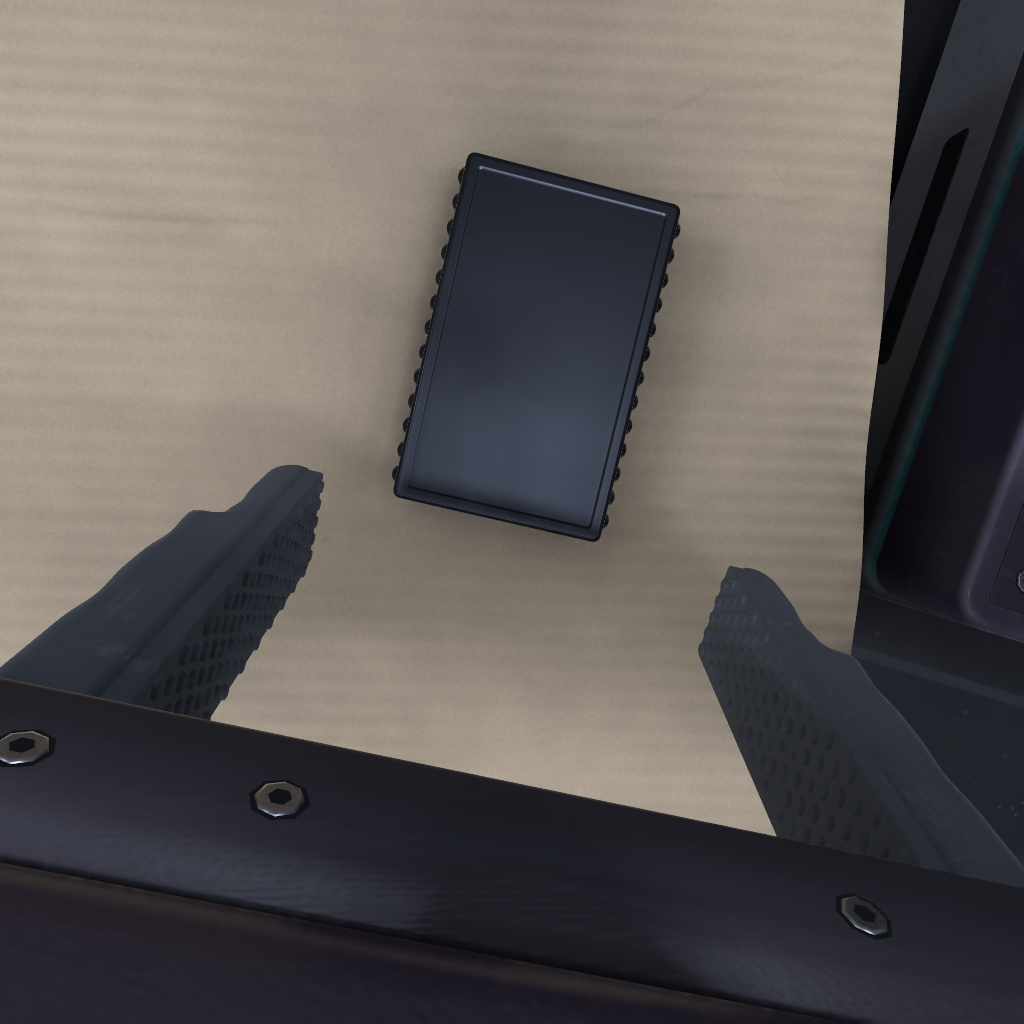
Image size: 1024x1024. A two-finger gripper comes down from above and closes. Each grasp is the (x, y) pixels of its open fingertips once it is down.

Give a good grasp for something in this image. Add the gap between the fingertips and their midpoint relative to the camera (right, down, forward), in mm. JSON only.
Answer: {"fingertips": [[398, 327], [658, 390]], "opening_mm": 90, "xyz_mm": [6, -51, 269]}

